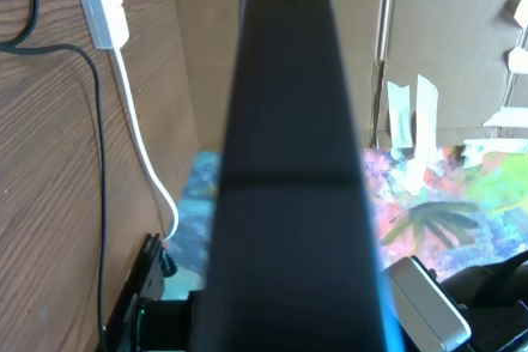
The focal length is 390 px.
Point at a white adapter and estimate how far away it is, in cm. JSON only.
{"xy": [111, 25], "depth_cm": 44.5}
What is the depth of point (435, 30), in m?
0.84
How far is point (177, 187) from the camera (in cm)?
76.5
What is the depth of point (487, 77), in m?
0.89
